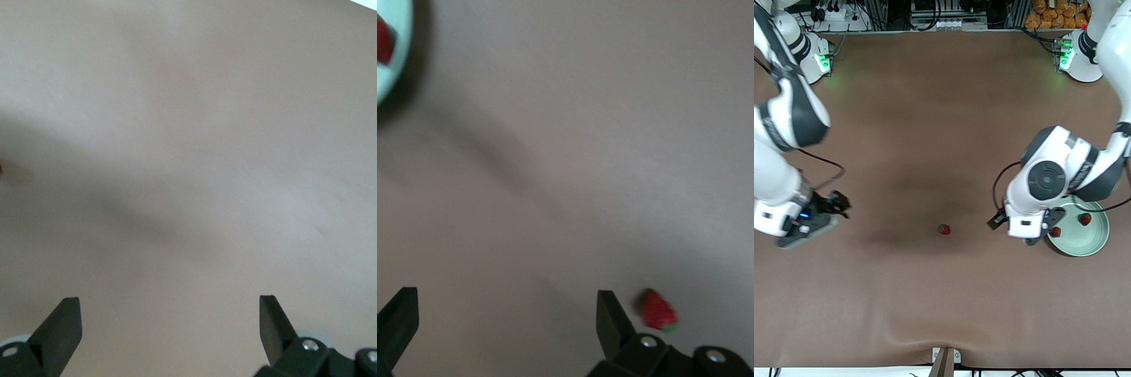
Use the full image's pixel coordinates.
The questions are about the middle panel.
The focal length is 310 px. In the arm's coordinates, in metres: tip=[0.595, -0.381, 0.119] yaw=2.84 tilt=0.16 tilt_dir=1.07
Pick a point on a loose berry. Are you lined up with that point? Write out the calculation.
Loose berry: at (657, 309)
Going straight down, the gripper lands at: (520, 227)
Gap right in the image ≈ 0.126 m
Gap up in the image ≈ -0.076 m
Image right, in the arm's axes = (cos(yaw), sin(yaw)) = (cos(2.84), sin(2.84)) = (-0.955, 0.297)
Image up, in the arm's axes = (-sin(yaw), cos(yaw)) = (-0.297, -0.955)
Move = gap right × image right + gap up × image up = 0.126 × (-0.955, 0.297) + (-0.076) × (-0.297, -0.955) = (-0.098, 0.110) m
Goal = tip + move = (0.595, -0.381) + (-0.098, 0.110) = (0.497, -0.271) m
Distance to move = √((-0.098)² + 0.110²) = 0.147 m
Lined up (within 0.02 m)? 0.147 ≥ 0.02, so no
